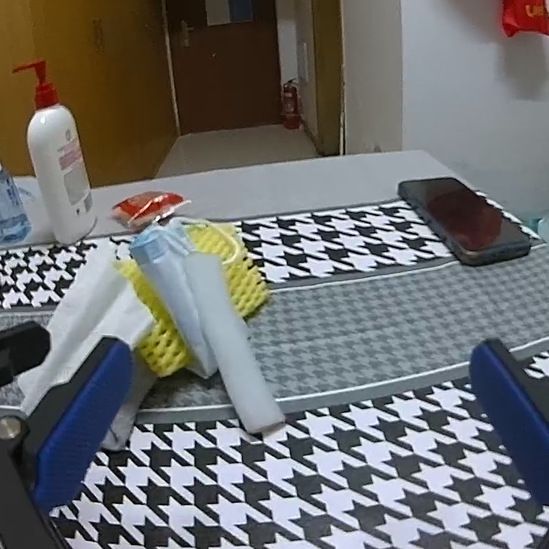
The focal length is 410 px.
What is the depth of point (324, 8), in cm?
247.3
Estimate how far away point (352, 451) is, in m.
0.18
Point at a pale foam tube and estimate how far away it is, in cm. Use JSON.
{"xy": [257, 408], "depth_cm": 19.2}
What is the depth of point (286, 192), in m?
0.47
